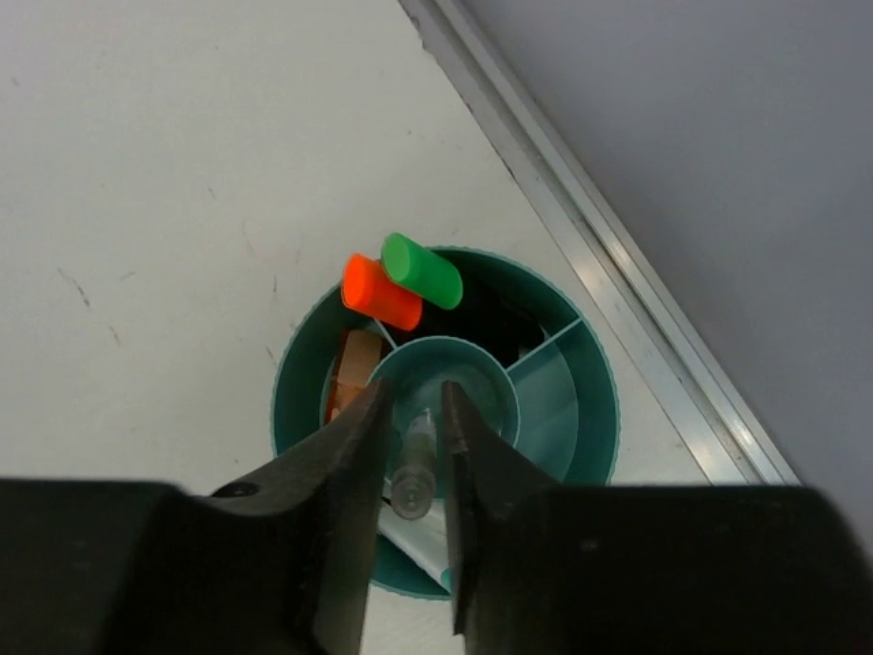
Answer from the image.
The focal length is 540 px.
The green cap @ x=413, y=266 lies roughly 7.4 centimetres from the fingertips.
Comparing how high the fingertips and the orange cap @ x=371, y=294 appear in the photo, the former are lower.
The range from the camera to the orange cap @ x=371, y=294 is 21.6 centimetres.
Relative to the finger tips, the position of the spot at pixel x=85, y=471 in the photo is lower.
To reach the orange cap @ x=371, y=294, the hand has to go left.
